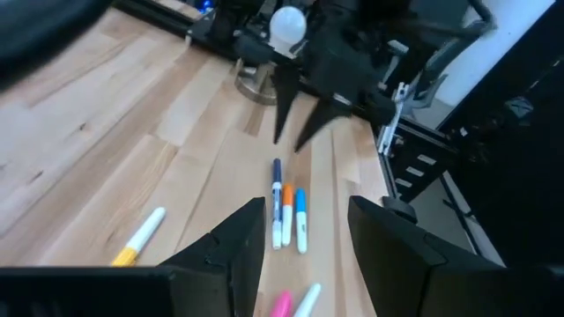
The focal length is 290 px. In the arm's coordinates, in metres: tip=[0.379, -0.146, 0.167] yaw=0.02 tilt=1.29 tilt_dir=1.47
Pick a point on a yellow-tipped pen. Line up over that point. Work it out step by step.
Yellow-tipped pen: pixel (139, 237)
Spot straight below the gripper: below the picture
Error right in the picture ≈ -0.080 m
Error up in the picture ≈ 0.080 m
Picture right, in the arm's axes = (cos(yaw), sin(yaw)) = (cos(0.02), sin(0.02)) = (1.000, 0.020)
Picture up, in the arm's axes = (-sin(yaw), cos(yaw)) = (-0.020, 1.000)
Move = error right · picture right + error up · picture up = -0.080 · (1.000, 0.020) + 0.080 · (-0.020, 1.000) = (-0.082, 0.078) m
Target = tip + move = (0.379, -0.146) + (-0.082, 0.078) = (0.297, -0.068) m
Distance to move = √((-0.082)² + 0.078²) = 0.113 m
Lined up to begin with (within 0.02 m)? 0.113 ≥ 0.02, so no
